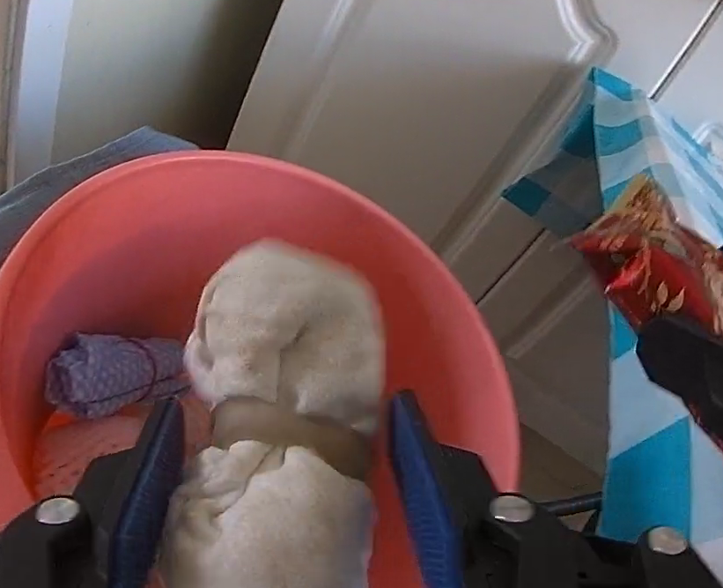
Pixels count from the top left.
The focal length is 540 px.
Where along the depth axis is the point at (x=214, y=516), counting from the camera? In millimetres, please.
88 millimetres
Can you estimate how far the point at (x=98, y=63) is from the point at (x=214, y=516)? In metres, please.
0.52 metres
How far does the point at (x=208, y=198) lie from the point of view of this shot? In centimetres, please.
24 centimetres
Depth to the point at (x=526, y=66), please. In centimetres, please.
51 centimetres
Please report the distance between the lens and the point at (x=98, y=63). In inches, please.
18 inches
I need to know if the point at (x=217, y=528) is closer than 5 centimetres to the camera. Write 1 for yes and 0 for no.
0
